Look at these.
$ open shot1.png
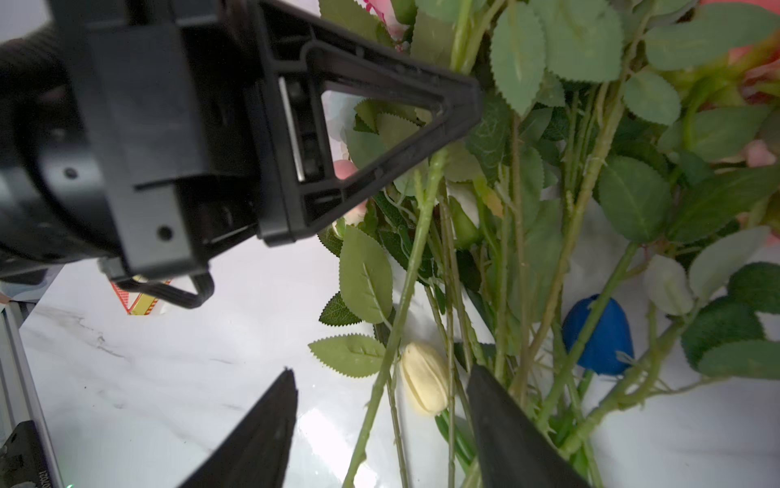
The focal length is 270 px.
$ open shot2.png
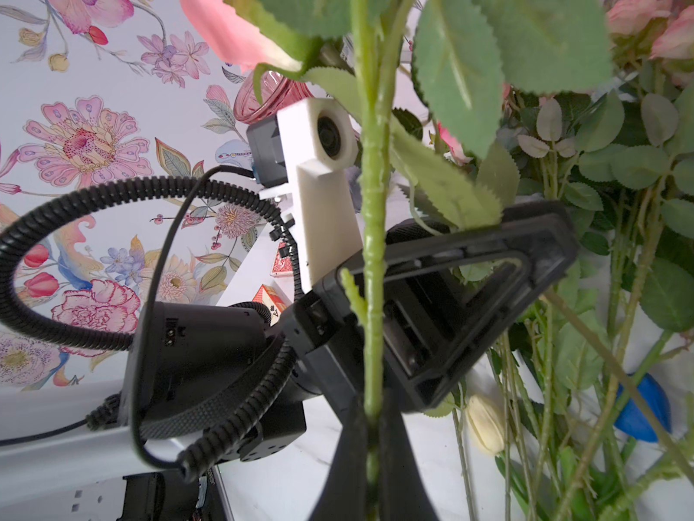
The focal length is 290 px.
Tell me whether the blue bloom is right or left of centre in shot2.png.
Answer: left
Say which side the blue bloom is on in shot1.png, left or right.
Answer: right
